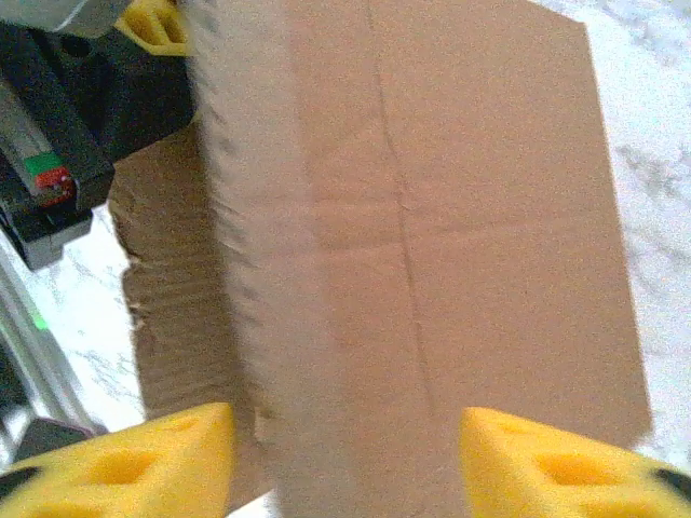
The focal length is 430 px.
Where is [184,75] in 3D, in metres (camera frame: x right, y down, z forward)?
(-0.047, -0.055, 0.124)

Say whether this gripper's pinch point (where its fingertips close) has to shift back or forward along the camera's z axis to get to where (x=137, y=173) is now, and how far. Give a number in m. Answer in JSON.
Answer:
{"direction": "forward", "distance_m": 0.077}

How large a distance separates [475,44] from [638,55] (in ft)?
1.25

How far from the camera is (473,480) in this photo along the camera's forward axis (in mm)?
87

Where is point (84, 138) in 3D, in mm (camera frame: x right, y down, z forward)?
(-60, -29, 97)

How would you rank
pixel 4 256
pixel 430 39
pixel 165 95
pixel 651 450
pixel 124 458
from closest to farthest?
pixel 124 458
pixel 165 95
pixel 430 39
pixel 651 450
pixel 4 256

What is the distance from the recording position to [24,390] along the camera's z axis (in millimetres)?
419

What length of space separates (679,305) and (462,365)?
1.038ft

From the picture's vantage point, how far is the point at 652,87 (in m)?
0.41

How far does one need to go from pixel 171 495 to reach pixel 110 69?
0.339 ft

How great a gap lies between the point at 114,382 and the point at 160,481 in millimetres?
405

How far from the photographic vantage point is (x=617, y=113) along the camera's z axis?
0.41m

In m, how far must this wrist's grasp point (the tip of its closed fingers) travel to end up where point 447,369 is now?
0.06

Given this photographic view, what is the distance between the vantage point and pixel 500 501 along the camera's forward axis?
0.07 m

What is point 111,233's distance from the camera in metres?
0.46

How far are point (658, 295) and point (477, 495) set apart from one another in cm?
36.3

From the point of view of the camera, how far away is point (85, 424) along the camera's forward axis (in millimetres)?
398

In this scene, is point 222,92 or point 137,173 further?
point 137,173

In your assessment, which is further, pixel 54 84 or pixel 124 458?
pixel 54 84

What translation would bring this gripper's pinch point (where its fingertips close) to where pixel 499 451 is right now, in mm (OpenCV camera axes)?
(26, -3, -20)

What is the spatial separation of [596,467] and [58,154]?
12.2 cm

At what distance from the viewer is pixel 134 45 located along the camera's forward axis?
0.374 ft

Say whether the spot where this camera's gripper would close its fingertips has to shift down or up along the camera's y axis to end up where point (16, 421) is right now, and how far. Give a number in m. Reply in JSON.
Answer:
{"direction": "down", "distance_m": 0.119}

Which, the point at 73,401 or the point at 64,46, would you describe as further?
the point at 73,401

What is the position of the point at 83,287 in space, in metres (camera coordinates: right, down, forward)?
(-0.275, 0.026, 0.444)

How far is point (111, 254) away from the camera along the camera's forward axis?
45.1cm

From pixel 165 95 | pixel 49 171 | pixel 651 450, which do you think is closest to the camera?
pixel 49 171
